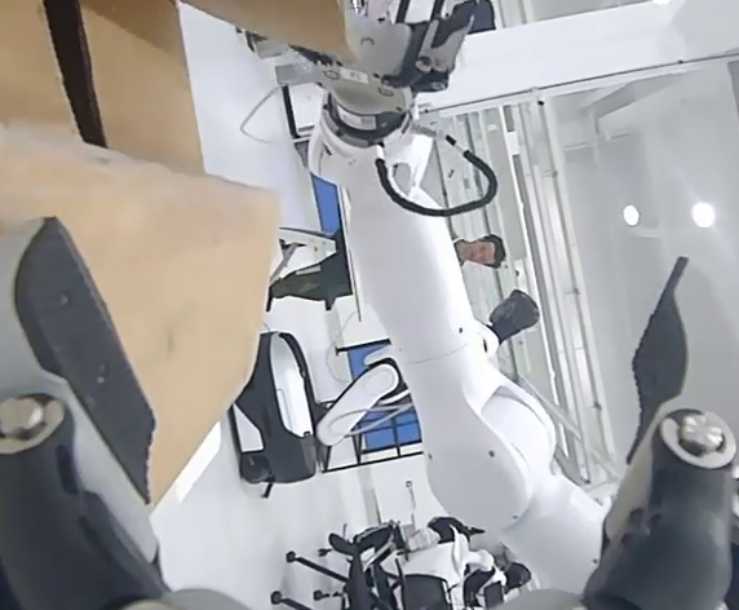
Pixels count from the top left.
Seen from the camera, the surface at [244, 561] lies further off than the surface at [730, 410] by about 113.6 inches.
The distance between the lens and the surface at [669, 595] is 2.7 inches.
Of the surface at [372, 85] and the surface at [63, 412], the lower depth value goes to the surface at [63, 412].
